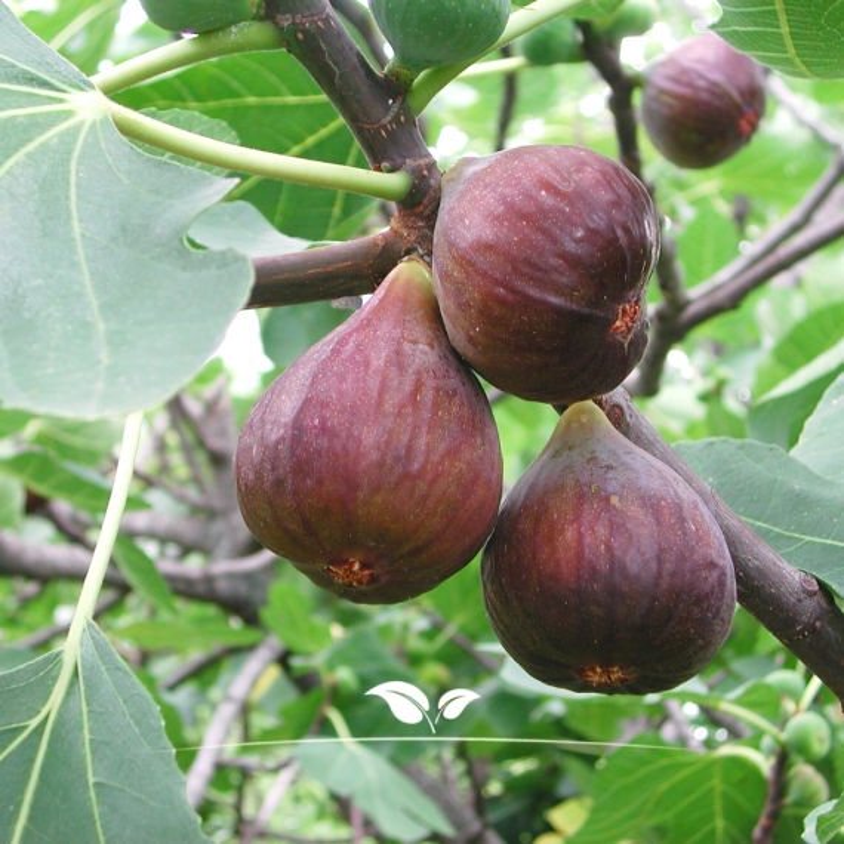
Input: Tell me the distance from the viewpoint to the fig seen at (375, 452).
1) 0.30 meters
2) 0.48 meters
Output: 1
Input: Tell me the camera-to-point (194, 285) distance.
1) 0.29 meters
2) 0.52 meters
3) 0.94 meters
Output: 1
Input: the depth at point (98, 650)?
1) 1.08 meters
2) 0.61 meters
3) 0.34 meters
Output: 3
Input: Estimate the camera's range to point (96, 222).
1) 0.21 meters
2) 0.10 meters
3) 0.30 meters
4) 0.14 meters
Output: 3
